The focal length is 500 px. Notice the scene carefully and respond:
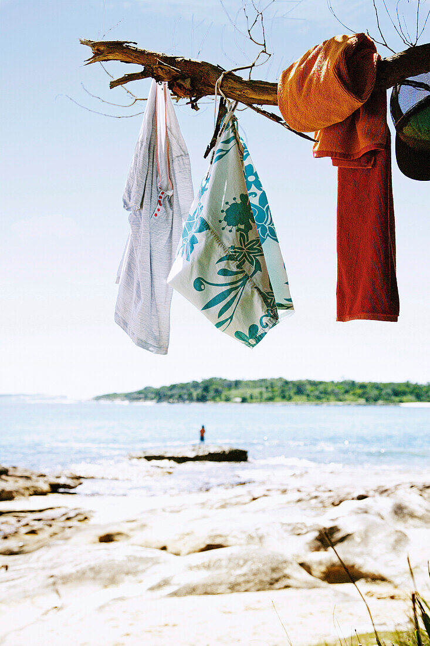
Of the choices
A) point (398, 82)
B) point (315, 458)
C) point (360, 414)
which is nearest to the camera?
point (398, 82)

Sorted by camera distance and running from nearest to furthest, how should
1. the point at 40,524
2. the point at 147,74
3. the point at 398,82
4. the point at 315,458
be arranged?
the point at 398,82 → the point at 147,74 → the point at 40,524 → the point at 315,458

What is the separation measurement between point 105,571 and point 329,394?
3025 inches

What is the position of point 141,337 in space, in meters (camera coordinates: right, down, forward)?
(-0.35, 0.07, 2.36)

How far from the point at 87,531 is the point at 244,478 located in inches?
315

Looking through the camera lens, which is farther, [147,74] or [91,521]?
[91,521]

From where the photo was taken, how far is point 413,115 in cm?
175

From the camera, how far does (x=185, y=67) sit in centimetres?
222

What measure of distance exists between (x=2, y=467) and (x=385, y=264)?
11.9m

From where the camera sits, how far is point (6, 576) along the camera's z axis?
195 inches

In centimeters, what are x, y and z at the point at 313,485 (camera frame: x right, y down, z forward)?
(190, 313, 962)

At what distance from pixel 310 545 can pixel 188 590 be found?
153cm

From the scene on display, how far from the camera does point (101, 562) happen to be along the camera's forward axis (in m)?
4.75

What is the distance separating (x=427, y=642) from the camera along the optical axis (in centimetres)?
158

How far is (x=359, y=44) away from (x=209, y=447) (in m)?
17.2

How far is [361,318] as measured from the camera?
2012mm

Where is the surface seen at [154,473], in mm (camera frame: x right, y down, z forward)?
(-1822, 4520, 15039)

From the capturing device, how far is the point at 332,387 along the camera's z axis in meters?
75.9

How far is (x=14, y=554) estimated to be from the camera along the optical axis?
239 inches

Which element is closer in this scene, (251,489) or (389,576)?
(389,576)

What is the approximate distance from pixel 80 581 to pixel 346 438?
31.5 m

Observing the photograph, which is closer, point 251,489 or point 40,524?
point 40,524

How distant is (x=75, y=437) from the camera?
34.3 meters
